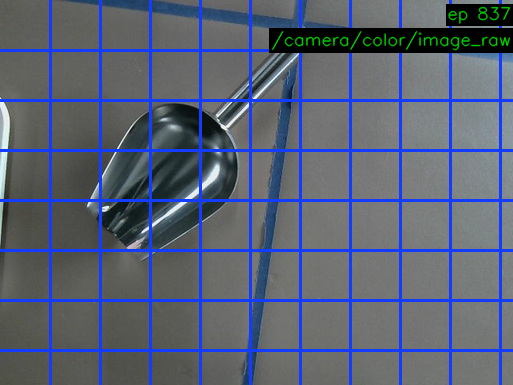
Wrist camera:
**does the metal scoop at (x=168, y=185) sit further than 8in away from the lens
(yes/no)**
Yes.

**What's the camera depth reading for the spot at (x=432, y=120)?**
Roughly 13.7in.

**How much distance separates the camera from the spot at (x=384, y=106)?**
Roughly 13.6in.

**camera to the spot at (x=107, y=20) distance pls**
Roughly 13.3in.

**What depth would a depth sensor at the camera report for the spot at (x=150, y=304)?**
Roughly 14.3in.

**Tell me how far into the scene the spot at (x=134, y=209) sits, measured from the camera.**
Roughly 12.9in.

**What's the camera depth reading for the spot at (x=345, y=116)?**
Roughly 13.7in.

